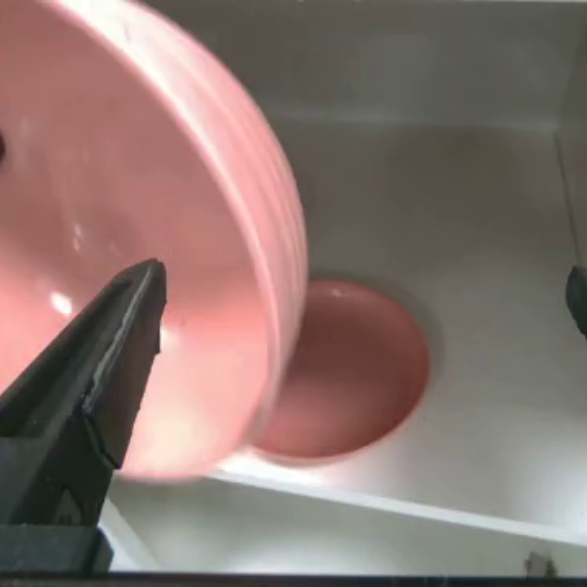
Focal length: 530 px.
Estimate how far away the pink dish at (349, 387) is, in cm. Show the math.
True size ≈ 13.9 cm
Edge pixels: (324, 462), (381, 293)
Size in the image = √((381 − 324)² + (462 − 293)²) = 178 px
Depth = focal length × true size ÷ size in the image = 530 × 13.9 ÷ 178 = 41.4 cm
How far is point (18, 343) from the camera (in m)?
0.191
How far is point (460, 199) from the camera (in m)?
0.593
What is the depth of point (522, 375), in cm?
41.7
